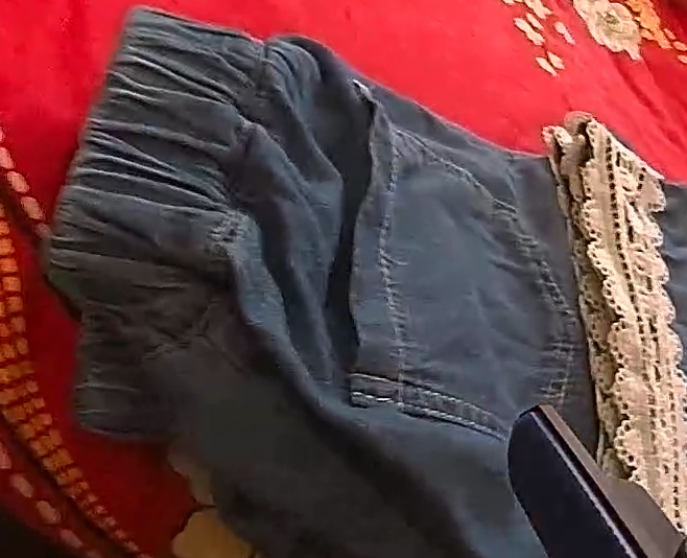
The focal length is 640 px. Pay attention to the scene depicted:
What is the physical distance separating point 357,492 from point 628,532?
0.07 metres

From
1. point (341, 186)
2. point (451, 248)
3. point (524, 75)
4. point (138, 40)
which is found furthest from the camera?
point (524, 75)

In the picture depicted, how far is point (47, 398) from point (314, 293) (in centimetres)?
7.0

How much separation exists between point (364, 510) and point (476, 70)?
0.25 metres

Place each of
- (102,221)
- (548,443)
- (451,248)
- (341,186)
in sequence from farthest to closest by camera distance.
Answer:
1. (451,248)
2. (341,186)
3. (102,221)
4. (548,443)

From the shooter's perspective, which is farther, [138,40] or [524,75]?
[524,75]

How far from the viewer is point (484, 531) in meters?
0.15

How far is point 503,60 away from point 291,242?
0.26 meters

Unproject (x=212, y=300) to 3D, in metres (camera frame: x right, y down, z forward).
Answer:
(-0.026, 0.004, 0.126)

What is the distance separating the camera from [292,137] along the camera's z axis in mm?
159

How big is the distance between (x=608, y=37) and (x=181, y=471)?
49.2cm

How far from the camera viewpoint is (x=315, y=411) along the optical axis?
0.423 feet

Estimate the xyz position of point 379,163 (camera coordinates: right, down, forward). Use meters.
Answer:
(0.011, -0.033, 0.182)

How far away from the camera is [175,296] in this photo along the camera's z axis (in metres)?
0.12

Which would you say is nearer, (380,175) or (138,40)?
(138,40)

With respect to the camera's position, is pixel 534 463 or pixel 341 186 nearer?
pixel 534 463

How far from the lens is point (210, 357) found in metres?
0.13

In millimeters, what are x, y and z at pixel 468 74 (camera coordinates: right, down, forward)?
(66, -103, 317)

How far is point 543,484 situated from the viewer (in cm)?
10.0

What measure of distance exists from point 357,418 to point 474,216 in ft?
0.38

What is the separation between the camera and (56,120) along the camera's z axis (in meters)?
0.17

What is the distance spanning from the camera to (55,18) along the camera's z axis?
19.4cm

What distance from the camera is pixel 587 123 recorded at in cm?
26.9
